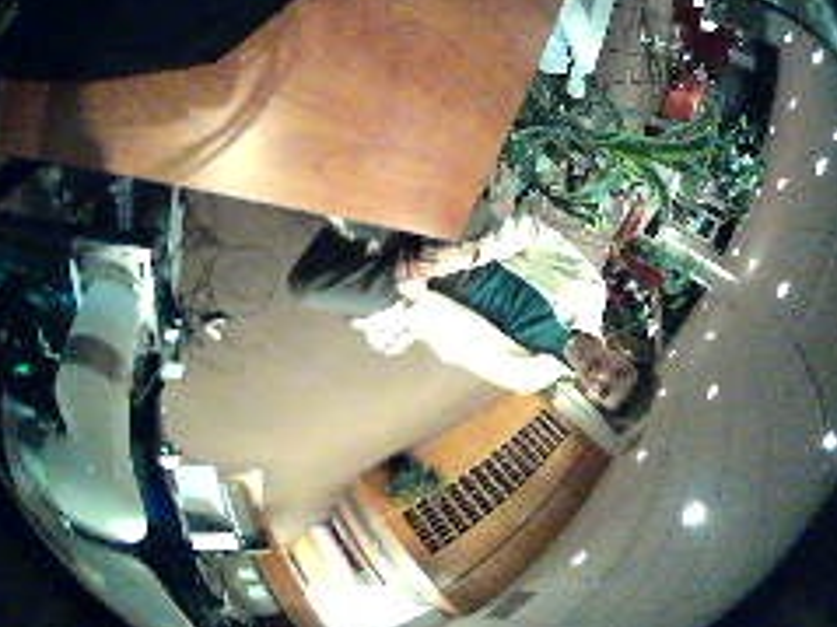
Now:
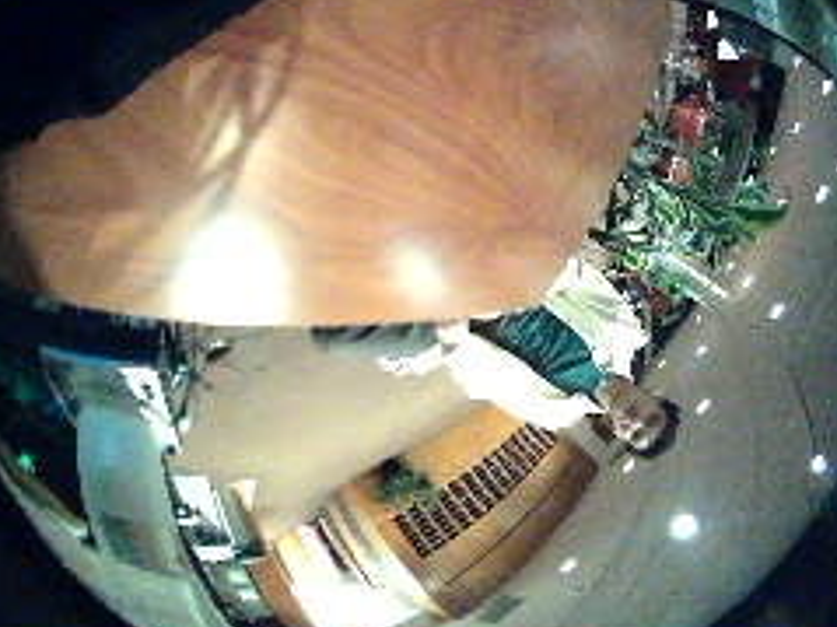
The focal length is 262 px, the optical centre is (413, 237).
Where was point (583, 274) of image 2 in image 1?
[540, 234]
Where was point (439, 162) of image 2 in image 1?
[298, 99]
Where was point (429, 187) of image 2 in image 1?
[294, 113]
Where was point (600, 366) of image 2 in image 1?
[564, 323]
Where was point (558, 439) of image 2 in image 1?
[568, 432]
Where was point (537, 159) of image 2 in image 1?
[383, 96]
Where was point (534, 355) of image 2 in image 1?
[496, 313]
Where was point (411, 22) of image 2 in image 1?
[269, 36]
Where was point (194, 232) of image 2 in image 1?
[182, 134]
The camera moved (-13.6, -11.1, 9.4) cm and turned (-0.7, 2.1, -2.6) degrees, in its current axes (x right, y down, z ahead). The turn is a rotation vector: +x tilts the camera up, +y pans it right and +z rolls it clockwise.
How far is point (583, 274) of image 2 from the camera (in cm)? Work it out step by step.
Match in image 1: (540, 234)
Lens distortion: too large to triangulate
Estimated depth ≈ 73.5 cm
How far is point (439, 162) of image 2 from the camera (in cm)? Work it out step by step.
Match in image 1: (298, 99)
Lens distortion: too large to triangulate
Estimated depth ≈ 14.2 cm
